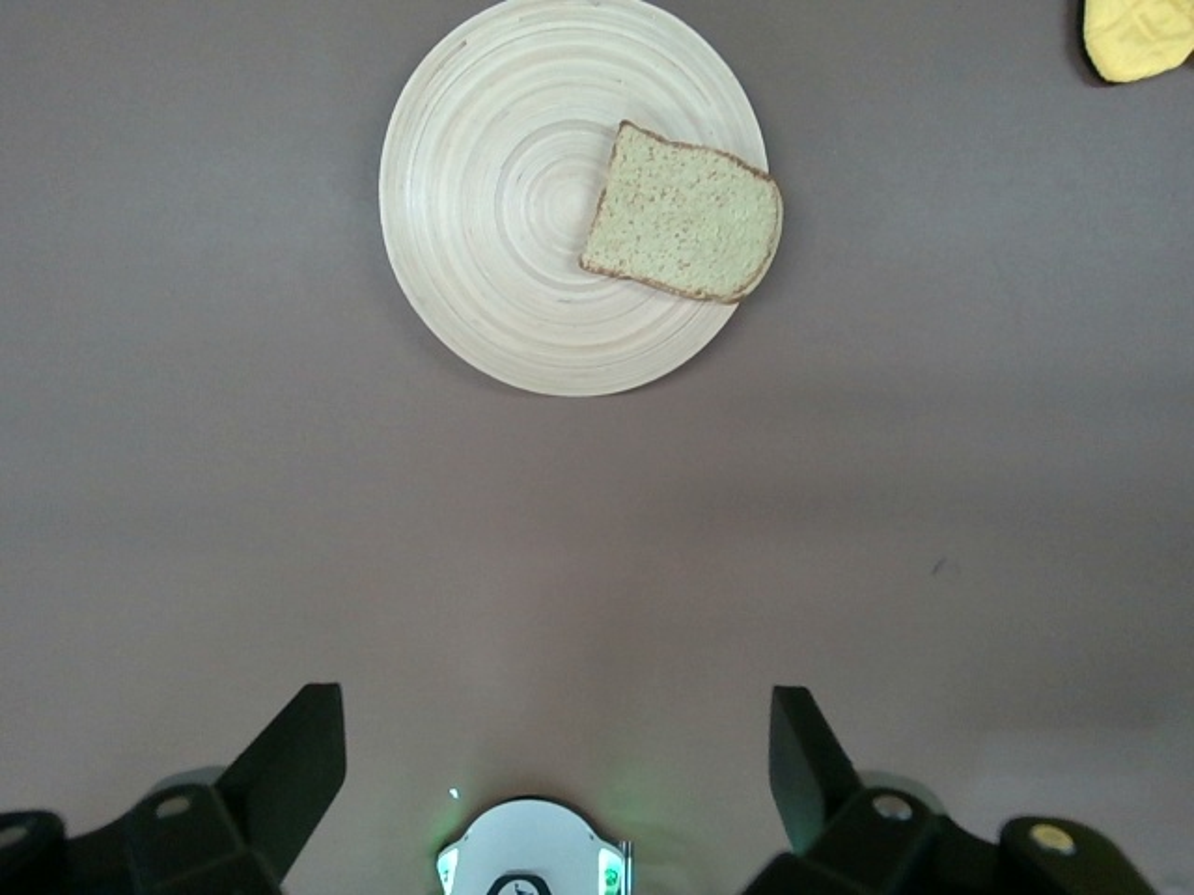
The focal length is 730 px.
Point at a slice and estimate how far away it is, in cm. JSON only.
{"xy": [691, 219], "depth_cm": 55.2}
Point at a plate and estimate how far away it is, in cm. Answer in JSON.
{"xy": [504, 122], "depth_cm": 56.4}
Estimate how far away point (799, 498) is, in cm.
65.2
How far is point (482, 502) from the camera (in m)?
0.650
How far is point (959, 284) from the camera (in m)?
0.609
